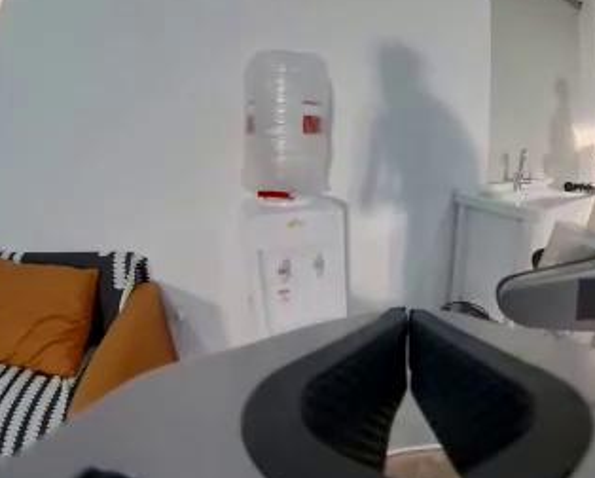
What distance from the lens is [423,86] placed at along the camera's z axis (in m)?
1.169

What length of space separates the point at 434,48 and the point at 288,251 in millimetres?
1209

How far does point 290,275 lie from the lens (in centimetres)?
98.8

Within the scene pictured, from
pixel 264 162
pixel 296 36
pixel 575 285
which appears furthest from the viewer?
pixel 296 36

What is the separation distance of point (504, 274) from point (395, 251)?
564 millimetres

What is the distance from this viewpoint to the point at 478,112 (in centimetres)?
126.3

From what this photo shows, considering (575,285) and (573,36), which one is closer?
(575,285)

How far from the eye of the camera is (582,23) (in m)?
1.291

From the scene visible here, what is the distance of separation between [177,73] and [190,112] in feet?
0.532

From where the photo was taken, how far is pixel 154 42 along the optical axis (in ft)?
3.198

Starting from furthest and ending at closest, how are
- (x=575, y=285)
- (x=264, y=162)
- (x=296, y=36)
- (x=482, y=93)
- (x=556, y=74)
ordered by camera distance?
(x=556, y=74) > (x=482, y=93) > (x=296, y=36) > (x=264, y=162) > (x=575, y=285)

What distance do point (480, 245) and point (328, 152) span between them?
910 millimetres

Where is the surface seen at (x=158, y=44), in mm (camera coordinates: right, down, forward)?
(-591, -688, 978)

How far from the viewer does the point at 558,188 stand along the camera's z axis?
136.9 cm

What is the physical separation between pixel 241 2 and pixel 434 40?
948mm

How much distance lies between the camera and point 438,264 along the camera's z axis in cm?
150.3

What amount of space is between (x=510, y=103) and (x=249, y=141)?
1768mm

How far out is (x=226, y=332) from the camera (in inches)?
54.46

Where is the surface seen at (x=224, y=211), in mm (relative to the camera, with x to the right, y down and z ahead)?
(-294, -104, 1216)

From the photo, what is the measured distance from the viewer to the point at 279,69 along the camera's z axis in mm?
811

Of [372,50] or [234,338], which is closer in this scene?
[372,50]

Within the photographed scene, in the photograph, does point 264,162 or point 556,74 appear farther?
point 556,74

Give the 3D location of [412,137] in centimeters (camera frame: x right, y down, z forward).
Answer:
(53.3, -48.4, 124.1)
